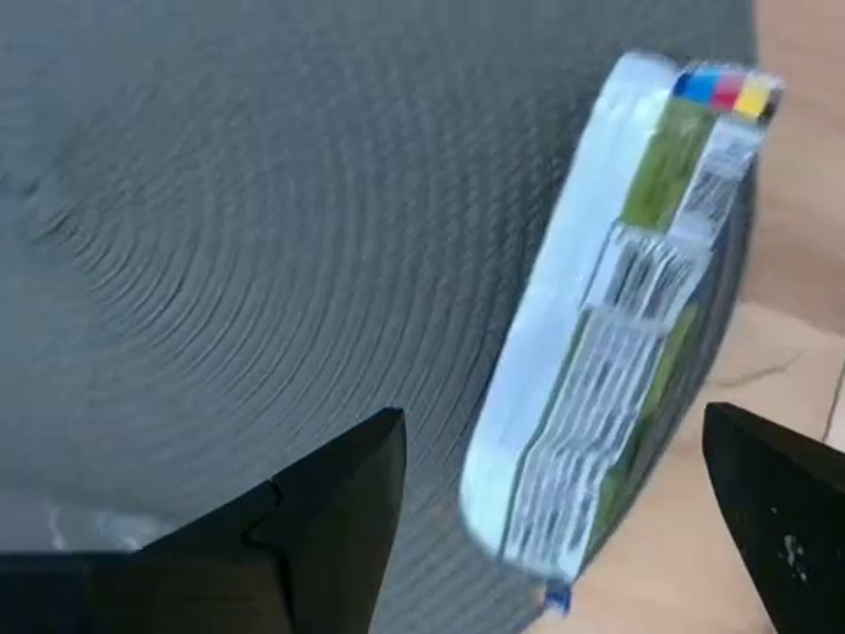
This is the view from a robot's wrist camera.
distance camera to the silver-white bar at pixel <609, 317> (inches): 4.9
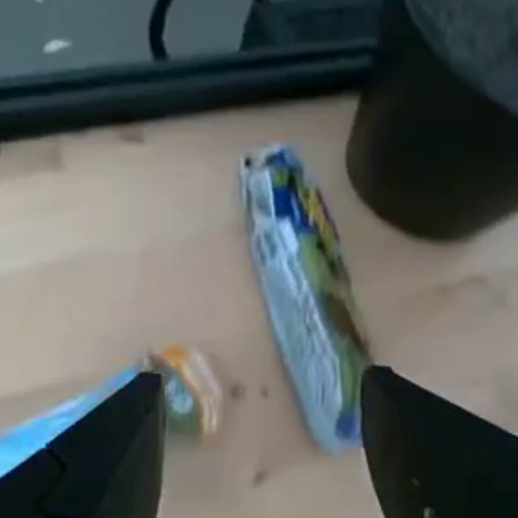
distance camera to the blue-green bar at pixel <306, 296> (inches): 9.3
